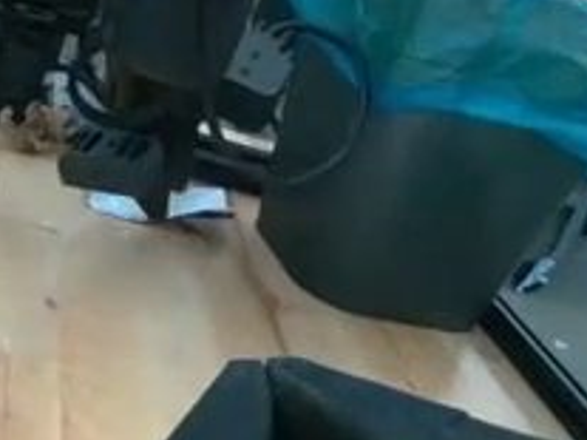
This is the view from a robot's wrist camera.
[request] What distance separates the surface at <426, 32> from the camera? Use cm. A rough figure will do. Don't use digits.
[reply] Fifty-three centimetres
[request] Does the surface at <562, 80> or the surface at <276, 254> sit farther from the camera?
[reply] The surface at <276, 254>
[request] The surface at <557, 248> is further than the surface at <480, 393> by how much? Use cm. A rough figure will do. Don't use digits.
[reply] Three hundred five centimetres
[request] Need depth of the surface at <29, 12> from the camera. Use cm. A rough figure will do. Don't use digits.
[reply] Sixty-eight centimetres
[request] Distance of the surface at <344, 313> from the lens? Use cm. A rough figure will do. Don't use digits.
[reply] Sixty-two centimetres
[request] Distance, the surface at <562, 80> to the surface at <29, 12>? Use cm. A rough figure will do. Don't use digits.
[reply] Thirty-eight centimetres
